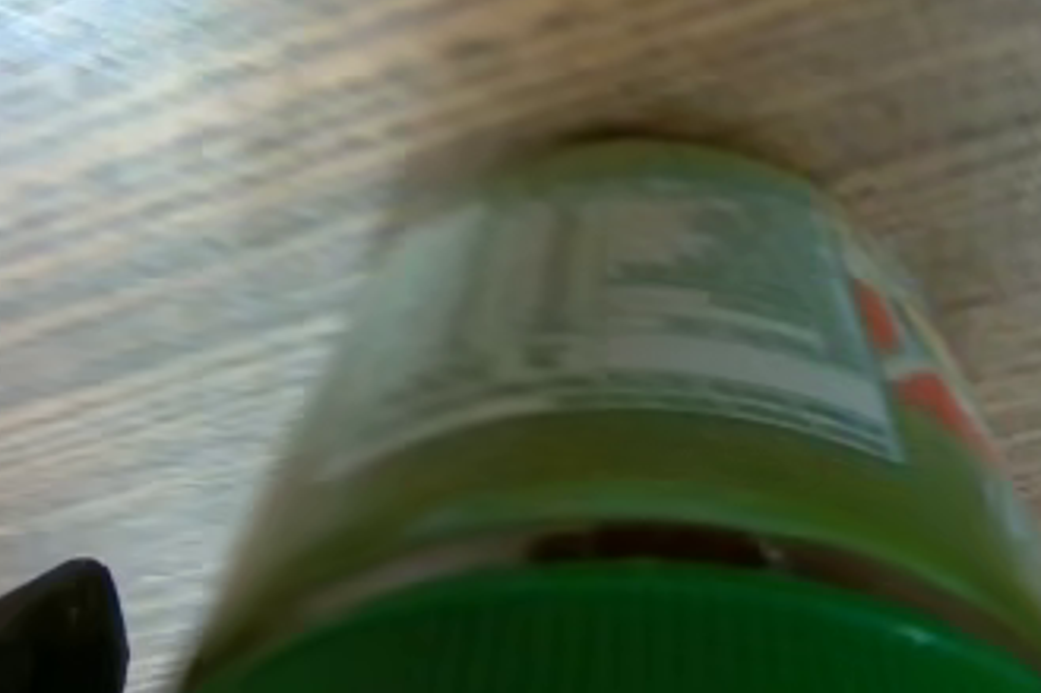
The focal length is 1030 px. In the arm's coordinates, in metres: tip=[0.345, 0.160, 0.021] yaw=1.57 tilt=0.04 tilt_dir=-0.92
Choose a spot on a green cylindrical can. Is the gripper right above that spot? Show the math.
Green cylindrical can: at (640, 574)
Going straight down, the gripper lands at: (607, 400)
Offset right in the picture: about 0.004 m
Offset up in the picture: about 0.028 m, after correcting for the viewing angle (in raw pixels, the point is below the landing spot)
Picture right, in the arm's axes = (cos(yaw), sin(yaw)) = (cos(1.57), sin(1.57)) = (0.001, 1.000)
Picture up, in the arm's axes = (-sin(yaw), cos(yaw)) = (-1.000, 0.001)
Move = offset right * picture right + offset up * picture up = 0.004 * (0.001, 1.000) + 0.028 * (-1.000, 0.001) = (-0.028, 0.004) m
New position = tip + move = (0.345, 0.160) + (-0.028, 0.004) = (0.317, 0.164) m
Length of the move = sqrt((-0.028)^2 + 0.004^2) = 0.028 m
Lined up (within 0.02 m)? 0.028 >= 0.02, so no
